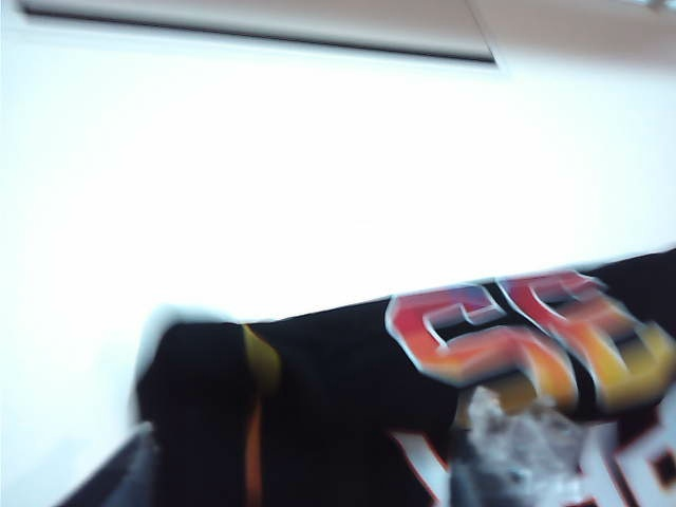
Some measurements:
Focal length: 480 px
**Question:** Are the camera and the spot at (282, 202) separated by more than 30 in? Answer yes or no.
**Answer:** no

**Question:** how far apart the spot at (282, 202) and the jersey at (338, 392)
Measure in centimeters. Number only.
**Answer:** 12.7

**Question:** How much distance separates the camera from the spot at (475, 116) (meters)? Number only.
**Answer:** 0.406

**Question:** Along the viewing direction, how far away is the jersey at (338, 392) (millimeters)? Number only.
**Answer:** 237

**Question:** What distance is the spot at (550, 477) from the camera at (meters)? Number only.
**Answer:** 0.264

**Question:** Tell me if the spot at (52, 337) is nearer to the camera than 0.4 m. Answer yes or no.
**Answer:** yes

